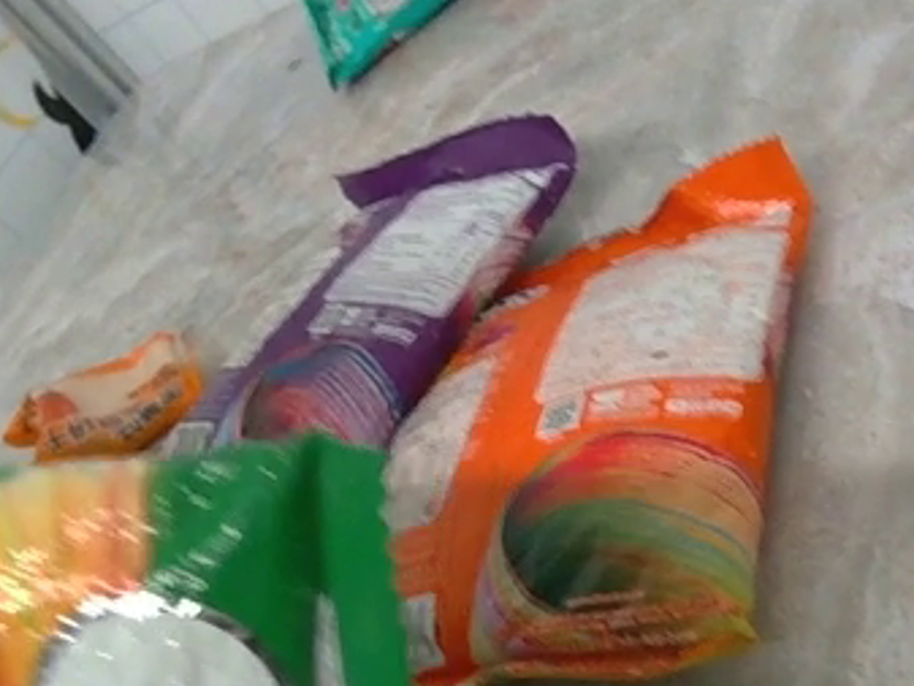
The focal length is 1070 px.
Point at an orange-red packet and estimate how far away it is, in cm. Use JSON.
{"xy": [115, 408], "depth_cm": 45.6}
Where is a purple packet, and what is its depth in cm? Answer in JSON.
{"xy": [451, 212], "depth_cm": 35.3}
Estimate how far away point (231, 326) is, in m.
0.476
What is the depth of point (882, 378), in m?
0.252
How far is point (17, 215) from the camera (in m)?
0.841
